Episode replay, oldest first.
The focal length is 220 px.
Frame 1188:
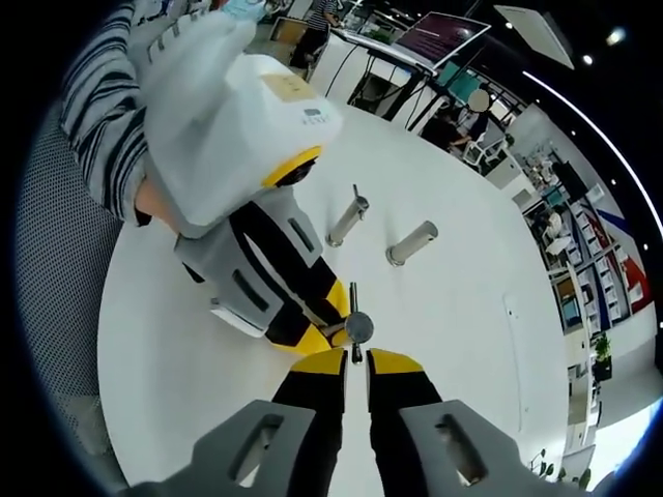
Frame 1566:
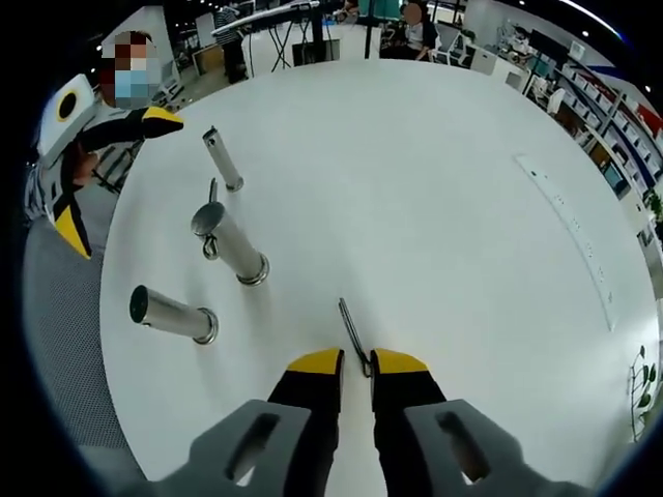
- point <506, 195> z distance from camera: 7 inches
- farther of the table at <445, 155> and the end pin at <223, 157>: the table
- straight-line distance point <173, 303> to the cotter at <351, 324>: 4 inches
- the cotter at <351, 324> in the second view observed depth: 5 inches
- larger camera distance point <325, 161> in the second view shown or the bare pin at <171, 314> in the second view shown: point <325, 161> in the second view shown
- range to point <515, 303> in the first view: 14 inches
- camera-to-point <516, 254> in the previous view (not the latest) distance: 19 inches
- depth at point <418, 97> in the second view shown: 11 inches
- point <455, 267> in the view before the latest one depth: 12 inches
